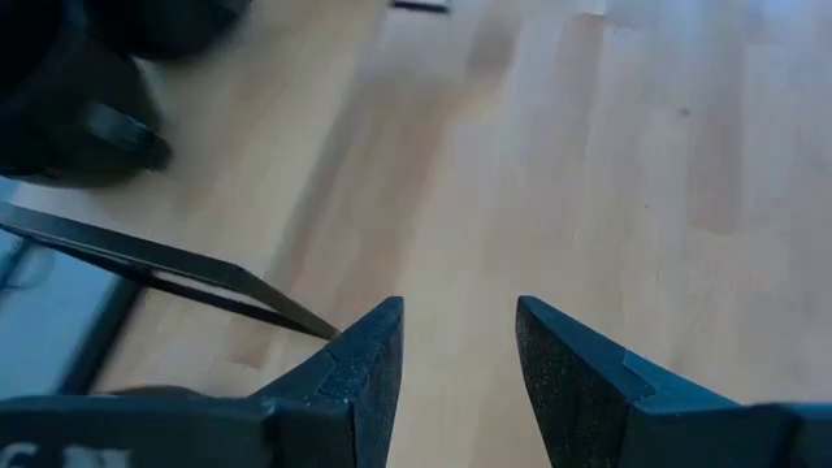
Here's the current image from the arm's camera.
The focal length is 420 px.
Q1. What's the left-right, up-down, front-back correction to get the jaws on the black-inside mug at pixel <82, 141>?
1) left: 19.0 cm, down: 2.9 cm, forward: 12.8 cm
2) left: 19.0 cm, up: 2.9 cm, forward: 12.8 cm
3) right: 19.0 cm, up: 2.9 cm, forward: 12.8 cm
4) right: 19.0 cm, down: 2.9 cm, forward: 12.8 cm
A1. 2

